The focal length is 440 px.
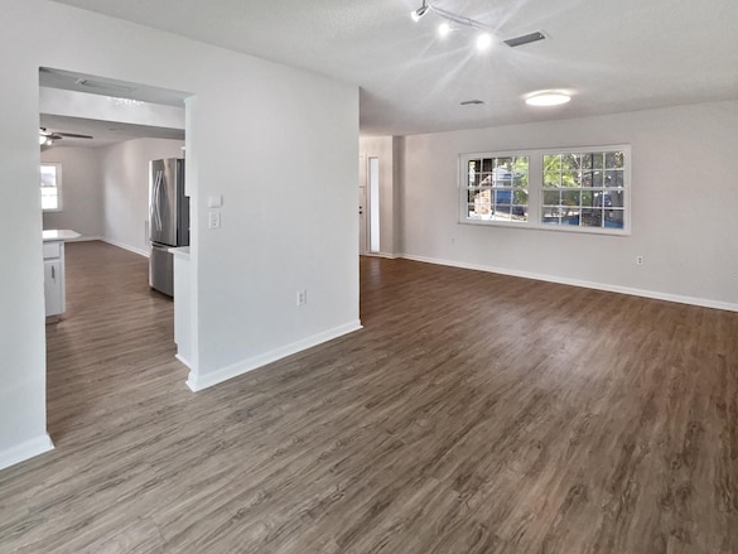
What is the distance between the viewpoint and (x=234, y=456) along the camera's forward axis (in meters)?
2.36

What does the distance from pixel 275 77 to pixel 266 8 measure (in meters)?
1.01

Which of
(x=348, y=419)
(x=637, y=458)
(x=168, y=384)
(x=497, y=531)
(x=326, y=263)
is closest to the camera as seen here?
(x=497, y=531)

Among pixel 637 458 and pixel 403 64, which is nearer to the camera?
pixel 637 458

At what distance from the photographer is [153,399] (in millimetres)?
2986

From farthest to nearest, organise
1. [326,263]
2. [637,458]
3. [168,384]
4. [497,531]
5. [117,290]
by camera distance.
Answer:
[117,290], [326,263], [168,384], [637,458], [497,531]

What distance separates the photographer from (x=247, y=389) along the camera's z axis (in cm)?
314

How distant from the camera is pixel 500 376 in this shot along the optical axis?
331cm

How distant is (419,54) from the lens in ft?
10.6

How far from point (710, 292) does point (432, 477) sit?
4.90 m

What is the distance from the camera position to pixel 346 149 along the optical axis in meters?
4.11

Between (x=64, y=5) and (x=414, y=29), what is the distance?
1937 millimetres

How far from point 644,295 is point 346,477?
16.8 ft

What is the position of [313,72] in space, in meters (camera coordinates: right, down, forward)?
(-0.46, -1.69, 3.65)

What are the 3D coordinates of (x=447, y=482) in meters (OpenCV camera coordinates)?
(0.38, 0.99, 2.13)

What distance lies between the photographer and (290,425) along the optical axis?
8.73 ft

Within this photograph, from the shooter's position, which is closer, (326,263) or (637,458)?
(637,458)

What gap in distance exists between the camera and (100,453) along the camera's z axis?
238 cm

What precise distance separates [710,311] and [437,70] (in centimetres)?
421

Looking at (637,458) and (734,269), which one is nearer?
(637,458)

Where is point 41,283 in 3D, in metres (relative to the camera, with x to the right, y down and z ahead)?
(-1.77, 0.03, 2.43)

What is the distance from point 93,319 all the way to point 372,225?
5.66m

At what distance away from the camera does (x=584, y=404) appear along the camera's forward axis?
2.88 metres
